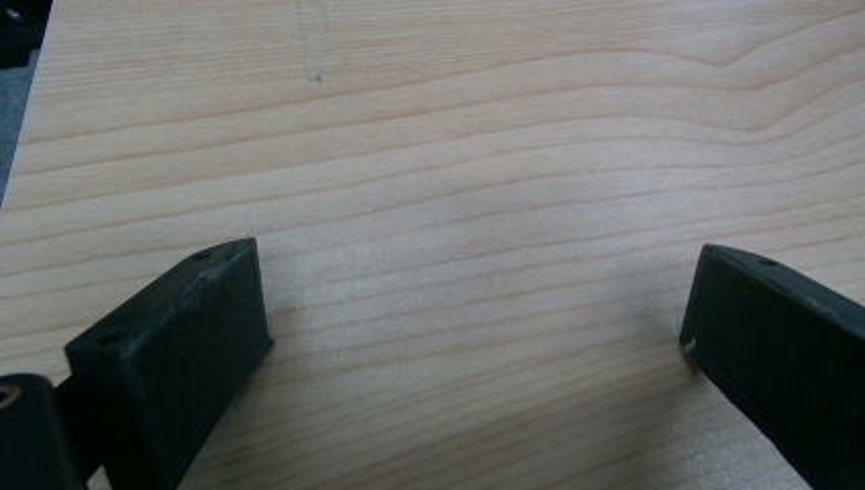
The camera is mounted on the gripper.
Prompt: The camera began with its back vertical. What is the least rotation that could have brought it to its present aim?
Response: 66°

